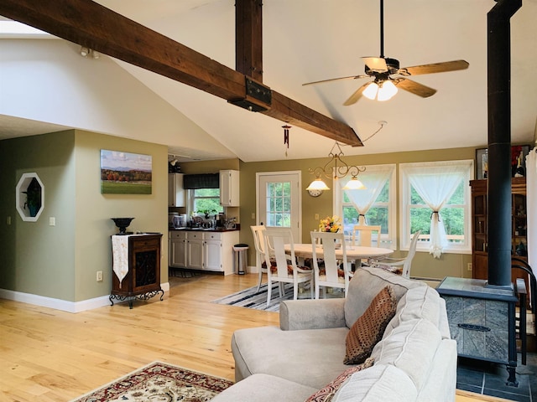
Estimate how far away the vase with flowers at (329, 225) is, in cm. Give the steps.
Edge pixels: (318, 225), (342, 225)
Actual size ≈ 30.9 cm
Size in the image = 342 − 318 = 24 px
Focal length ≈ 400 px
Depth = focal length × actual size ÷ size in the image = 400 × 30.9 ÷ 24 = 515.0 cm
